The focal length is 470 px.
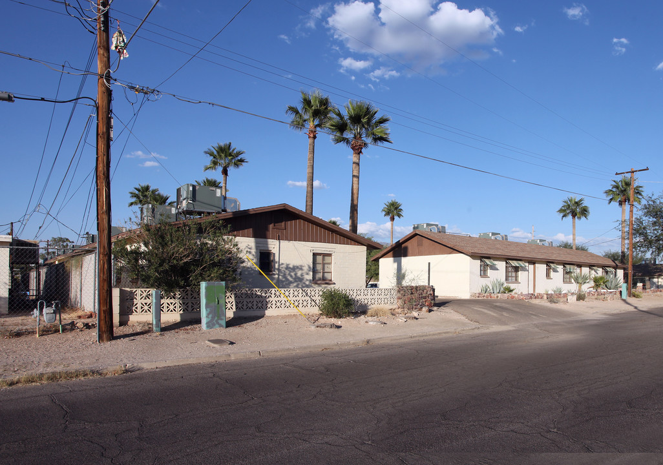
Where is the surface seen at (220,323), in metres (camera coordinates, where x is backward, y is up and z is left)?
(-13.12, -2.57, 3.12)

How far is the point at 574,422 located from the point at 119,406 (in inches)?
234

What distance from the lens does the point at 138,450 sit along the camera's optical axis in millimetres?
4781

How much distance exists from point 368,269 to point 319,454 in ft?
141

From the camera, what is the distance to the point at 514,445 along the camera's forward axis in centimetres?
507

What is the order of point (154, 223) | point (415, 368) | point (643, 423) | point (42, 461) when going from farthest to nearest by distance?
point (154, 223) > point (415, 368) > point (643, 423) > point (42, 461)

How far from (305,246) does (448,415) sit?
1416 cm

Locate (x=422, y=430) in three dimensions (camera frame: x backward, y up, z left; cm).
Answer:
(-552, -234, -108)

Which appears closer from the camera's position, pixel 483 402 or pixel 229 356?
pixel 483 402

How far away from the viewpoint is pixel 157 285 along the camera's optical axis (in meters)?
13.4

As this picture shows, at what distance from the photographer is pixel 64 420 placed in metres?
5.66

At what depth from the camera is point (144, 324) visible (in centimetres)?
1309

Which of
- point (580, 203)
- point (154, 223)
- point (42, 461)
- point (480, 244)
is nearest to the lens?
point (42, 461)

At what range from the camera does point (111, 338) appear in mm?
10859

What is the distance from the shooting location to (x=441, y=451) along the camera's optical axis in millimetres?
4867

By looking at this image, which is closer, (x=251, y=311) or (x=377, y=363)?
(x=377, y=363)

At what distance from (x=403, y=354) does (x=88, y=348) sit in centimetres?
696

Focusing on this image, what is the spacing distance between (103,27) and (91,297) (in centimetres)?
907

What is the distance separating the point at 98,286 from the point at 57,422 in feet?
18.0

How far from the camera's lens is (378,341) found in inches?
503

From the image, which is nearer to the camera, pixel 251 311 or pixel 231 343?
pixel 231 343

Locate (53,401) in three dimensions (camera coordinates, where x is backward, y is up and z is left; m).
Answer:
(-6.52, -2.36, 3.88)

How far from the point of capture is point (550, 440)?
527cm
